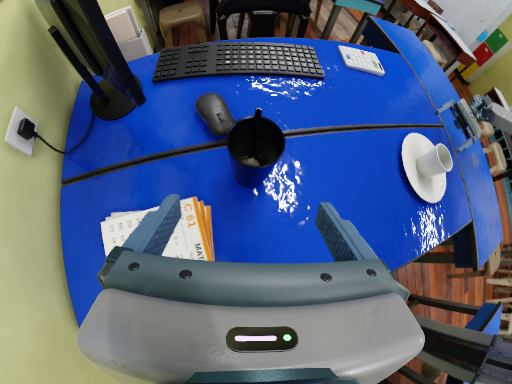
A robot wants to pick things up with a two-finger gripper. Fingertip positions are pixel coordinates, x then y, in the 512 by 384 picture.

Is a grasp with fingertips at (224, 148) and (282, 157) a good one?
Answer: Yes

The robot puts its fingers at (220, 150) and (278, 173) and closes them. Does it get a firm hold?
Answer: Yes

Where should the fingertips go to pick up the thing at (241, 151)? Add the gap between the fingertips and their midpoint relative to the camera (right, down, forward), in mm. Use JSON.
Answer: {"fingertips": [[224, 148], [282, 159]], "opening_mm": 90, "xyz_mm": [-4, -58, 314]}

